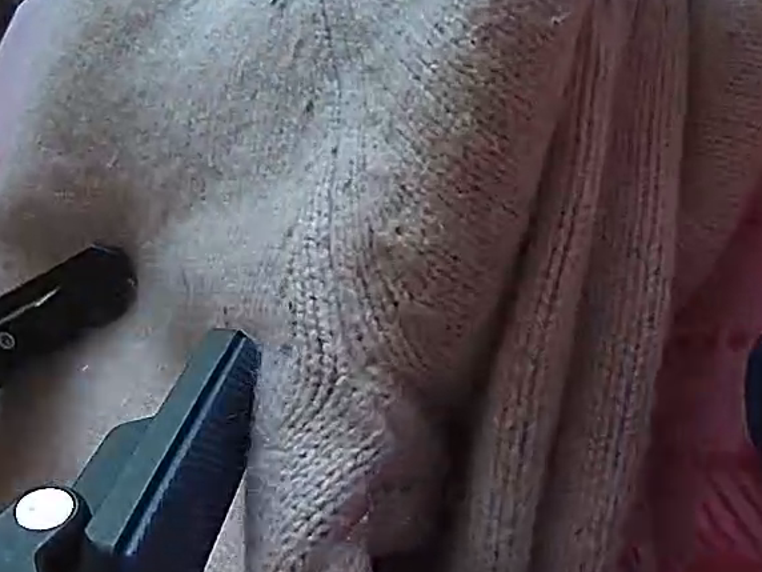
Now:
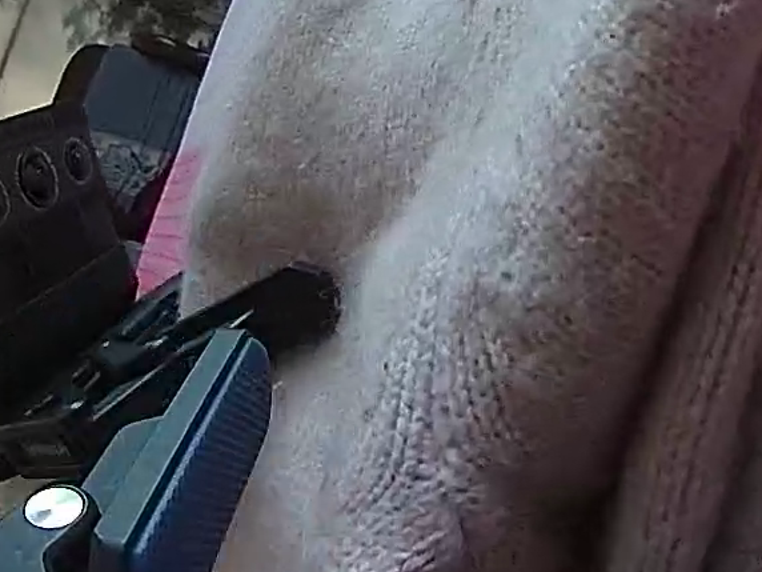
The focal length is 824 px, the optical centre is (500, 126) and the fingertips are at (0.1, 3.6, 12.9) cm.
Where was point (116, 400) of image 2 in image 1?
out of view
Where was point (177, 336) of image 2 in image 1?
out of view
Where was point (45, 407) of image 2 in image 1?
out of view
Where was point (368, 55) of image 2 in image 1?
[173, 58]
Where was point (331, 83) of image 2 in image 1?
[137, 85]
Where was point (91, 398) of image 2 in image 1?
out of view
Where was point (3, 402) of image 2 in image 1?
out of view
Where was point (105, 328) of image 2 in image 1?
out of view
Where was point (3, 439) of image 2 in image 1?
out of view
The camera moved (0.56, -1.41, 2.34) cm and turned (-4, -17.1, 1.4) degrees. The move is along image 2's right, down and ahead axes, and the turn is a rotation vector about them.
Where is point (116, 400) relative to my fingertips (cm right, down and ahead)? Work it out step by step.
Same point in image 1: out of view, so can't triangulate
Depth by eye ≈ 18.2 cm
Right of the camera ≈ -9.6 cm
Down from the camera ≈ 6.9 cm
From the fingertips = (right, down, depth) − fingertips = (-9.6, 6.9, 18.2) − (0.1, 3.6, 12.9) = (-9.7, 3.3, 5.3) cm
Between the fingers? no
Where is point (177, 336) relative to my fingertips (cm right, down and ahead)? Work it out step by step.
Same point in image 1: out of view, so can't triangulate
Depth by eye ≈ 19.5 cm
Right of the camera ≈ -8.3 cm
Down from the camera ≈ 5.4 cm
From the fingertips = (right, down, depth) − fingertips = (-8.3, 5.4, 19.5) − (0.1, 3.6, 12.9) = (-8.4, 1.8, 6.6) cm
Between the fingers? no
